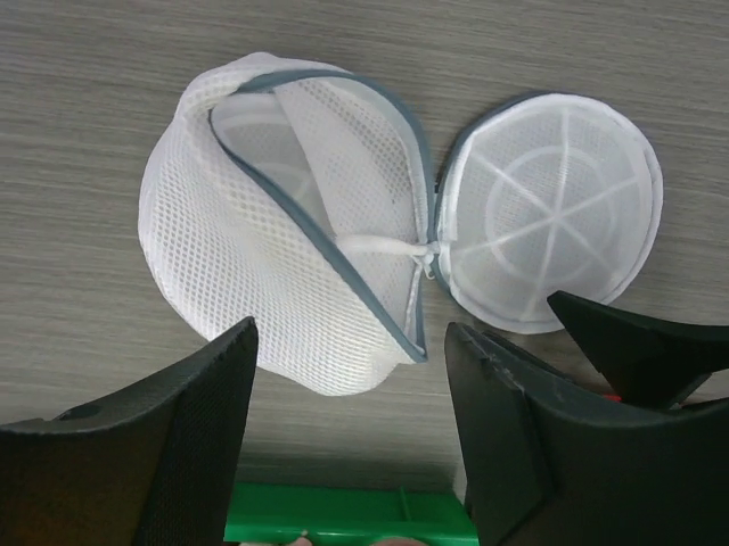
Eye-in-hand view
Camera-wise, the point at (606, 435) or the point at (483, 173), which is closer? The point at (606, 435)
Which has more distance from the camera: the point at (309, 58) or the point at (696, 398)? The point at (696, 398)
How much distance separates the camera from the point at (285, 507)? 0.293 m
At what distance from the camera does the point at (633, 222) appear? 0.311 m
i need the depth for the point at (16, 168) 0.281 m
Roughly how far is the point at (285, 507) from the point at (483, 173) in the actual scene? 0.257 m
